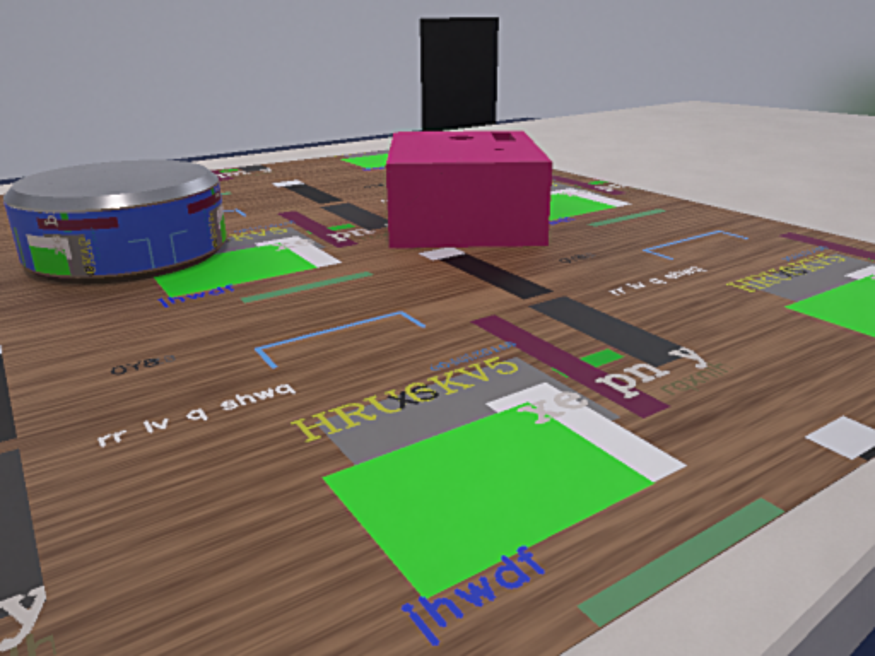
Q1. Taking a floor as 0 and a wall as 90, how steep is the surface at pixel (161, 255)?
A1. 90 deg

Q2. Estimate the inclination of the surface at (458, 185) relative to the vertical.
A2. 0 deg

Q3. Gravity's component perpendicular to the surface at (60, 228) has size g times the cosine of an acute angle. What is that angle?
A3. 90 deg

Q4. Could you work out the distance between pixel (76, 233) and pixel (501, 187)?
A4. 173 mm

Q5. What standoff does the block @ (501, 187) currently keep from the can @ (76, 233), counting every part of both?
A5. 74 mm

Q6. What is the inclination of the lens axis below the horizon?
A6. 24 deg

